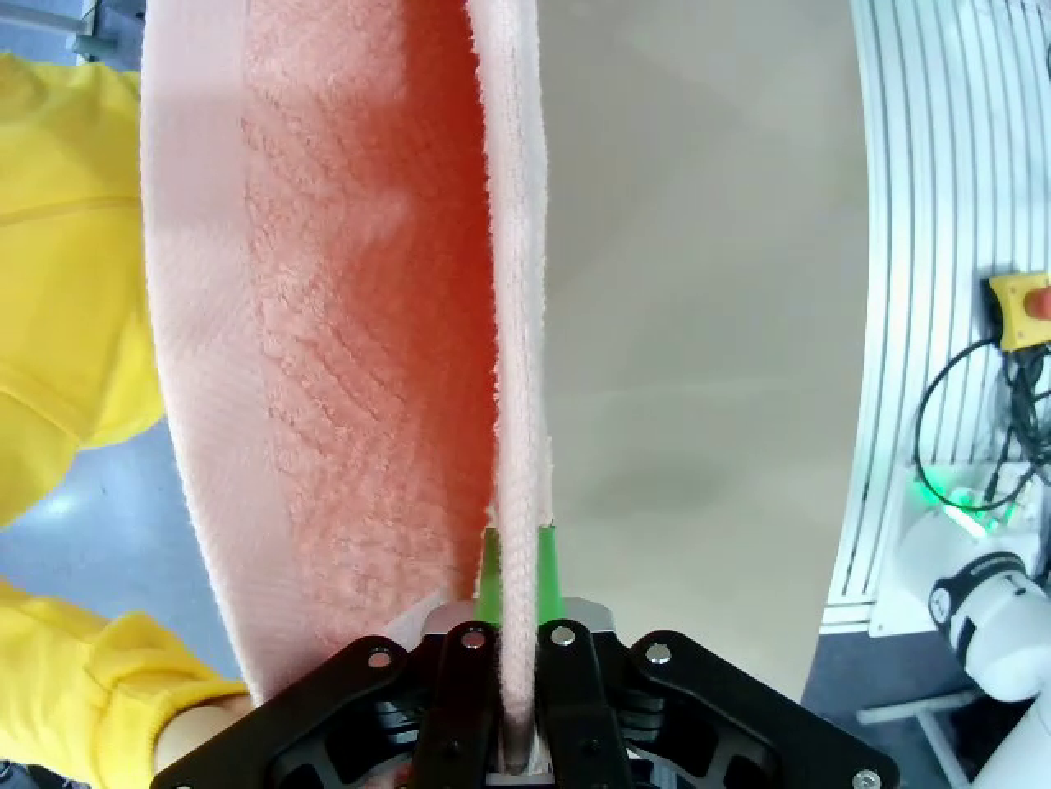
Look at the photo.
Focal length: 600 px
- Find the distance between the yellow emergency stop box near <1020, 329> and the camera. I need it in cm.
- 47.6 centimeters or so.
